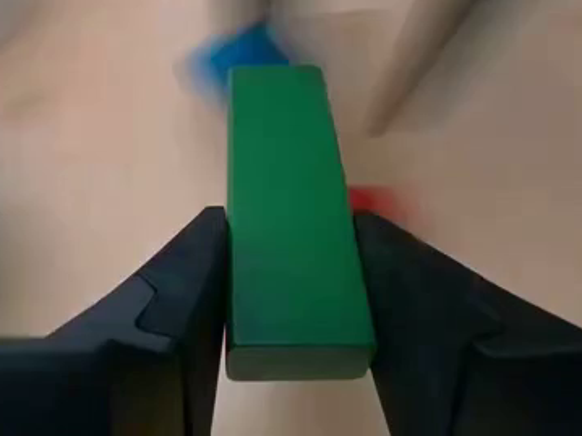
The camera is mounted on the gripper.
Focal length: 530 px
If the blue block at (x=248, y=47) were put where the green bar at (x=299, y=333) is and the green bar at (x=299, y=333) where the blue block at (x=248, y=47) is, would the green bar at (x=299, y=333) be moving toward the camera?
No

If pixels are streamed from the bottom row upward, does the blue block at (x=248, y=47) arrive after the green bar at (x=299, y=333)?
Yes

